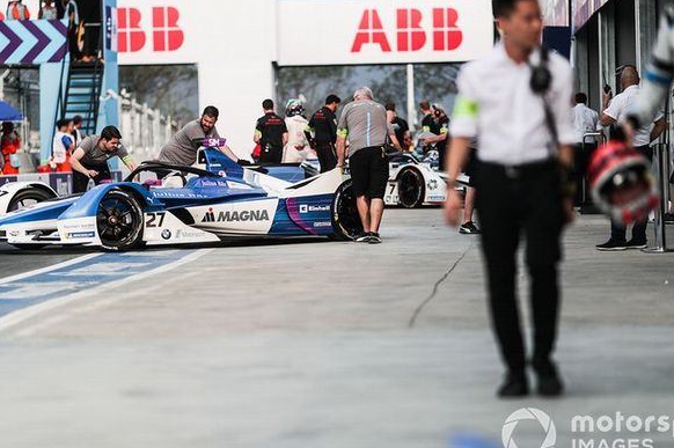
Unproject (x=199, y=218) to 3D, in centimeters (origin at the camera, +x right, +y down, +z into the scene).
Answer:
(-142, -6, 1624)

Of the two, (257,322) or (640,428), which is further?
(257,322)

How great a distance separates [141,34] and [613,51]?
1842cm

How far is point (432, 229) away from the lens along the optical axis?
1900 centimetres

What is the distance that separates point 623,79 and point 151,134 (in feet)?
125

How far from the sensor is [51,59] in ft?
119

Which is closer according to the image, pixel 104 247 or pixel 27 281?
pixel 27 281

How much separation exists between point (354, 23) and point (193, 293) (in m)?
32.9

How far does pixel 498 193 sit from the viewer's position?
6446 mm

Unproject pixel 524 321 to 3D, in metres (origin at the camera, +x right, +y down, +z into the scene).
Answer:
(1.09, 0.57, 9.11)

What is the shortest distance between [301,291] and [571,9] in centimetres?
2449

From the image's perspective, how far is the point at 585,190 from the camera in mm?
23923

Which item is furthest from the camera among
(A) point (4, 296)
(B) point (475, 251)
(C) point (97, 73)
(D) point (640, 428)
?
(C) point (97, 73)

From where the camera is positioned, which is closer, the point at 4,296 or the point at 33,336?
the point at 33,336

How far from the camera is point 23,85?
129 ft

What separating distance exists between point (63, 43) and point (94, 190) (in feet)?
68.7

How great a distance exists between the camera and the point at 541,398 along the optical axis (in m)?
6.29

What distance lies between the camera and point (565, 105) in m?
6.57

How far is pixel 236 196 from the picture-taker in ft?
53.5

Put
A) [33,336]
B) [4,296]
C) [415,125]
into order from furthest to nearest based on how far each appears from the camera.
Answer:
[415,125] → [4,296] → [33,336]

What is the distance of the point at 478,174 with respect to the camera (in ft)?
21.5

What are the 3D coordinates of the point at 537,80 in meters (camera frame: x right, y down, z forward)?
(0.82, -0.59, 6.41)

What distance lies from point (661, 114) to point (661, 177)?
24.0 inches
